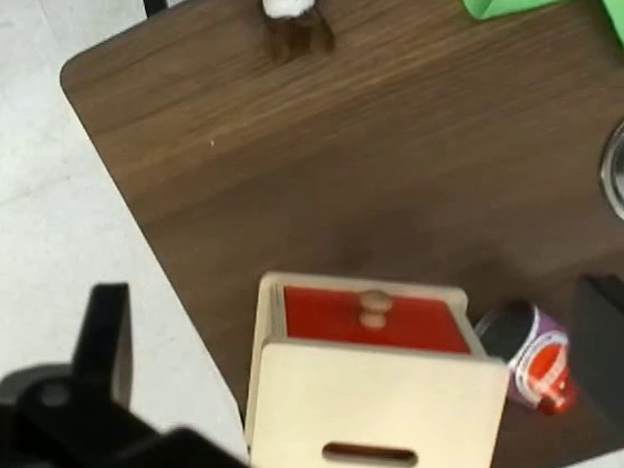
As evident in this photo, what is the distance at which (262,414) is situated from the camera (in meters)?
0.503

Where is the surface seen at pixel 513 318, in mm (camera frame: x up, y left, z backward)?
(-59, -139, -590)

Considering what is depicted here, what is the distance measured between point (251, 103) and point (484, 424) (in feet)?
0.831

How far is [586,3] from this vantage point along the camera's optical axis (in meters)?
0.533

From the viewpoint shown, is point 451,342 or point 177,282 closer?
point 451,342

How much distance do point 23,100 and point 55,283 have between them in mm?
330

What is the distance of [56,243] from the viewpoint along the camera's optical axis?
1367 millimetres

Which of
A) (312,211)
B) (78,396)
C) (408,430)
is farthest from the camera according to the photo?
(312,211)

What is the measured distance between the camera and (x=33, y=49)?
1241mm

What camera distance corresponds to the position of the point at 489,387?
1.646 feet

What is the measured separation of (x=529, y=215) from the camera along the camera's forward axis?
584 millimetres

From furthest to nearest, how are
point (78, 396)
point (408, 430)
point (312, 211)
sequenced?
1. point (312, 211)
2. point (408, 430)
3. point (78, 396)

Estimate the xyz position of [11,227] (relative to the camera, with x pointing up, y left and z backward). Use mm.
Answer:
(11, 518, -1350)

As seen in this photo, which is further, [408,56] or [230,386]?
[230,386]

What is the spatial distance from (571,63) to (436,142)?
0.318 feet

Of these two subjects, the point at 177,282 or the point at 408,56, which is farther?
the point at 177,282

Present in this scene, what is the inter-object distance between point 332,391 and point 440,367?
0.215 feet

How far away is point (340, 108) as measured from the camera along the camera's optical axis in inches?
21.77

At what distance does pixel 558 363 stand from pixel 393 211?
15.2 cm

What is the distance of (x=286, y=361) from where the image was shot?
0.490 m

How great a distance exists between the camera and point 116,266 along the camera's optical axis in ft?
4.554

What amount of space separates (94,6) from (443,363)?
3.085 ft

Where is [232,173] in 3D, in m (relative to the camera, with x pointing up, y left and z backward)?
(0.043, 0.056, -0.567)
